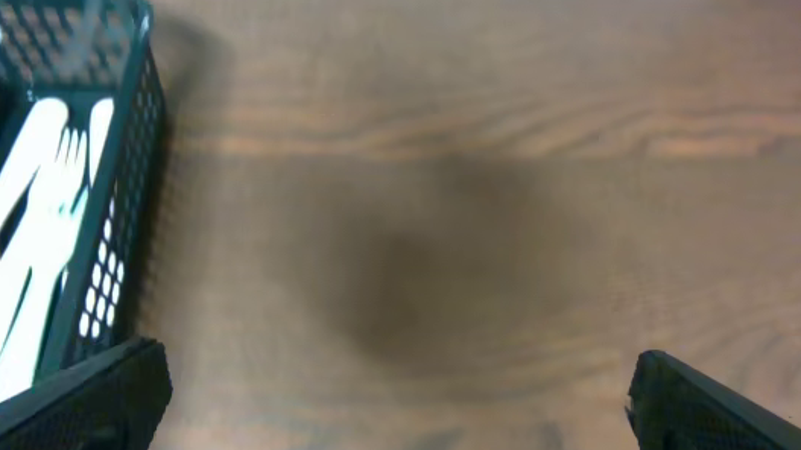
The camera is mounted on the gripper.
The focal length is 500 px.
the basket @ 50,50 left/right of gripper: left
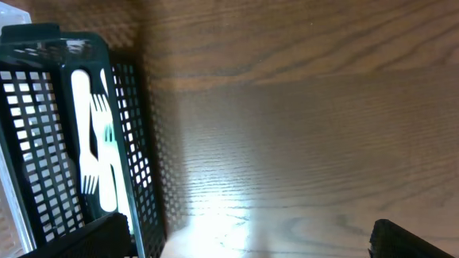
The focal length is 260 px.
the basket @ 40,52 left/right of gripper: left
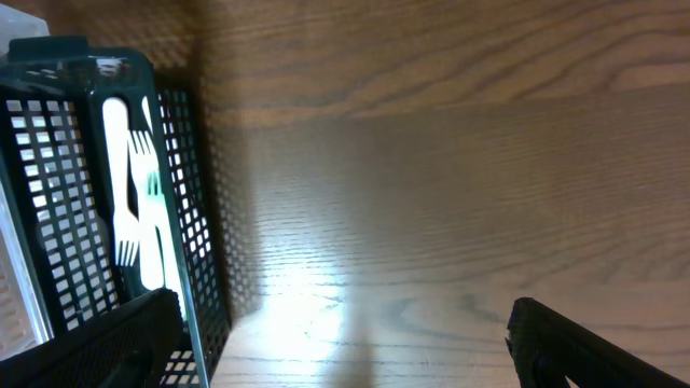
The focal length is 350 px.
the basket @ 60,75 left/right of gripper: left
